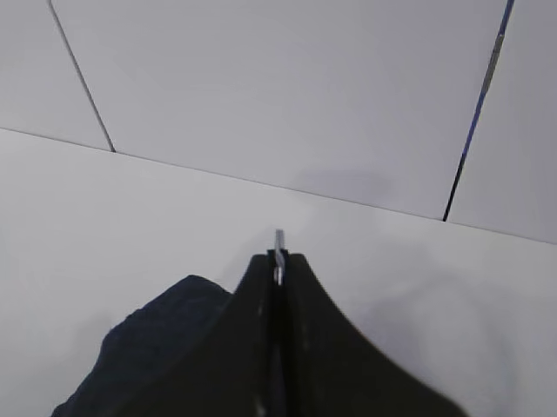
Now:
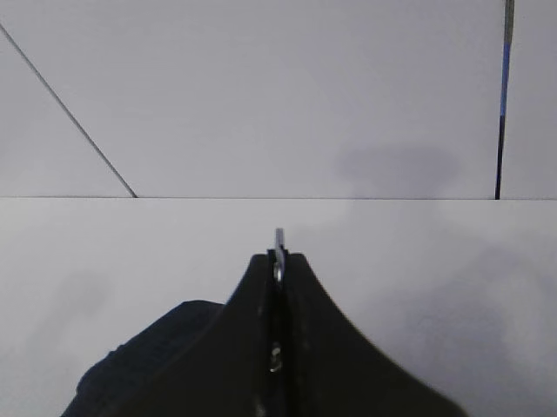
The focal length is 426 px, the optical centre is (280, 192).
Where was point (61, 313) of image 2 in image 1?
[23, 245]
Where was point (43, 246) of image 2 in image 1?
[11, 178]
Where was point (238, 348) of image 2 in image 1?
on the gripper
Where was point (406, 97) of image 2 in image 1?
[391, 119]
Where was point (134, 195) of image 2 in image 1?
[113, 150]
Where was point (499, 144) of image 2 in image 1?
[456, 177]
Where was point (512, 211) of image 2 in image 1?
[452, 235]
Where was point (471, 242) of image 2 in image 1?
[414, 254]
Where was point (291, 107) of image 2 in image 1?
[291, 103]
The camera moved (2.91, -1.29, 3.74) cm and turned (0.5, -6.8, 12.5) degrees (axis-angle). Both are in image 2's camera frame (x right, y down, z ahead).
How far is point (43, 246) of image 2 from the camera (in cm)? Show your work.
In image 1: (11, 178)
Lens distortion: small
Without the rotation = (11, 178) rotated by (-0.5, 6.8, -12.5) degrees = (80, 232)
Disparity in x = 80 − 43 = 37 px
Pixels from centre = 80 − 280 = -200 px
Depth = (focal length × move right − pixels from centre × move ahead) ÷ disparity = (426 × 2.91 − (-200) × 3.74) ÷ 37 = (1239.66 − (-748)) ÷ 37 = 1987.66 ÷ 37 = 53.7 cm
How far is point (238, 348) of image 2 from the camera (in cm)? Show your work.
In image 1: it moves with the camera, so can't triangulate
Estimated depth ≈ 7.3 cm
